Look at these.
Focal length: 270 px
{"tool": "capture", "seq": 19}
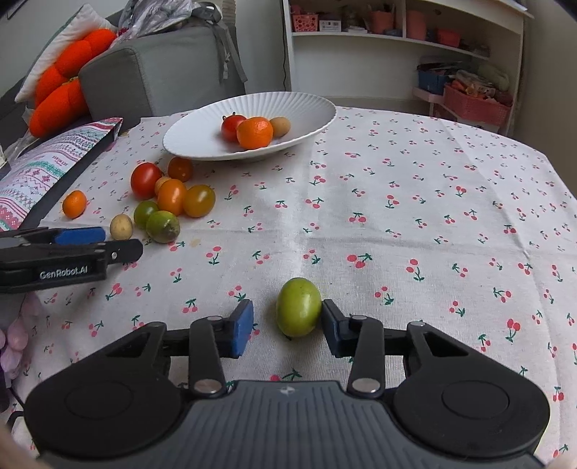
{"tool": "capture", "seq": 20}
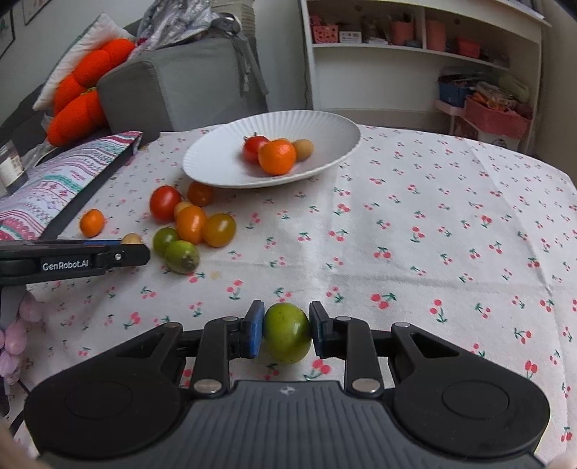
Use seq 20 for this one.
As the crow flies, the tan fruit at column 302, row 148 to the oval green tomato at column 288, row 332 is 24 cm.
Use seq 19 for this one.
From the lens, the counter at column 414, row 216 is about 21 cm away.
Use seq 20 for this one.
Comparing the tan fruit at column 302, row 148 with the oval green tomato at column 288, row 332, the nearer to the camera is the oval green tomato.
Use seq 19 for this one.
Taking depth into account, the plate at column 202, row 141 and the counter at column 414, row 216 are 26 cm apart.
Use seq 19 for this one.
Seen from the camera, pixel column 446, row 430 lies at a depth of 4 cm.
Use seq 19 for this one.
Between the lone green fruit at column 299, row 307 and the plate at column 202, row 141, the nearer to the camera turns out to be the lone green fruit.
